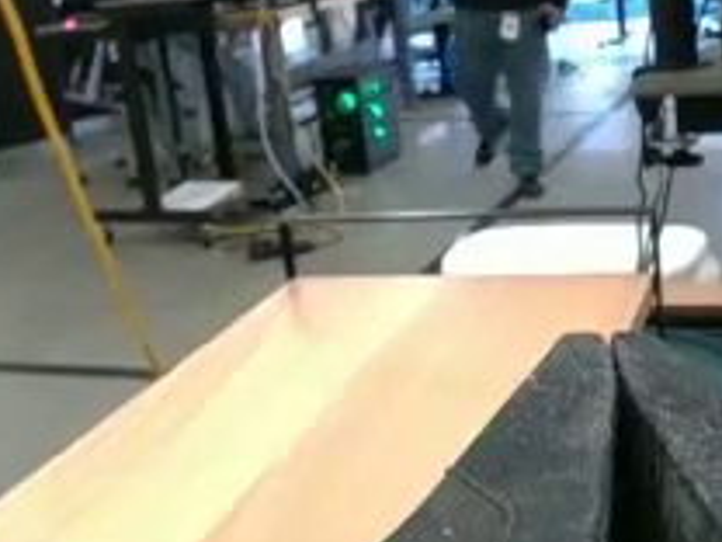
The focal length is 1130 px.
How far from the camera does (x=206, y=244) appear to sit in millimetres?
4177

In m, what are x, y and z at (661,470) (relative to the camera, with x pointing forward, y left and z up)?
(0.081, -0.022, -0.015)

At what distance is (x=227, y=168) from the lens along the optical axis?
4.524 meters

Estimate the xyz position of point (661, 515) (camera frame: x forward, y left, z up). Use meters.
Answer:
(0.082, -0.022, -0.018)

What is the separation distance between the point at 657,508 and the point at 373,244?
3.736 metres

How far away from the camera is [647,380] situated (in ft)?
0.300

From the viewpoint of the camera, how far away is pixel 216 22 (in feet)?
13.679

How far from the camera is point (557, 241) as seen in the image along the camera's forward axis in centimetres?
178.9

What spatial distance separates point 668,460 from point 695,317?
0.794 meters

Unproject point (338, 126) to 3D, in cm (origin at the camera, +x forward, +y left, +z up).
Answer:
(475.6, 8.1, 60.8)

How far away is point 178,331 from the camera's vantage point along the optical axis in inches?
132.43

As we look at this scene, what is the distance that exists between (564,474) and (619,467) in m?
0.016

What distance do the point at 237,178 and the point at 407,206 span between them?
76.1cm

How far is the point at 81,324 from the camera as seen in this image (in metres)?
3.542

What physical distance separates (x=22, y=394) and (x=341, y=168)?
1.998m

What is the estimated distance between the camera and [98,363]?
3211 mm

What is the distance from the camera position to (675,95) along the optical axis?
3.660ft
